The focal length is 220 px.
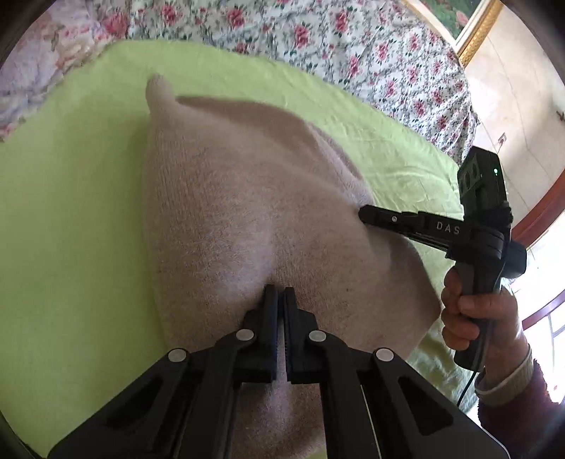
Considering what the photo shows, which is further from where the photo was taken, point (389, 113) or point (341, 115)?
point (389, 113)

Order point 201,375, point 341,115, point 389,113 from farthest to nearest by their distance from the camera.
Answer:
point 389,113 > point 341,115 > point 201,375

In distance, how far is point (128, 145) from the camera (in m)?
0.166

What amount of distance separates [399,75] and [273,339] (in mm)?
676

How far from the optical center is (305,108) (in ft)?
1.146

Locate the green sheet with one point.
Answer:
[71, 247]

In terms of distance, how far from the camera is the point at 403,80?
1.383ft

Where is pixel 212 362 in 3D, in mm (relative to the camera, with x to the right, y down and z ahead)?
(-22, 41, 61)

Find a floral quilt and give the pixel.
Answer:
[353, 46]

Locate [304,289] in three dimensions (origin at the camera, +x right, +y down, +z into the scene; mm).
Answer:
(15, 30, 122)

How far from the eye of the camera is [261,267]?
0.112 m

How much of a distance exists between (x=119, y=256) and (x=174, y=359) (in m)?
0.095

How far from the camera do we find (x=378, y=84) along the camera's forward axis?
1.389ft

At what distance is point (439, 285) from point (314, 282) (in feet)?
0.829

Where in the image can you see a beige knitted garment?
(247, 212)

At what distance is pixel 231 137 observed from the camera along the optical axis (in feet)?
0.460

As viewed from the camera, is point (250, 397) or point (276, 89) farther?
point (276, 89)

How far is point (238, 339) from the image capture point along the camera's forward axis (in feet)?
0.244

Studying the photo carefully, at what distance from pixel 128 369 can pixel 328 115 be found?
1.531 ft

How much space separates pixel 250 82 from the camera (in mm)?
311
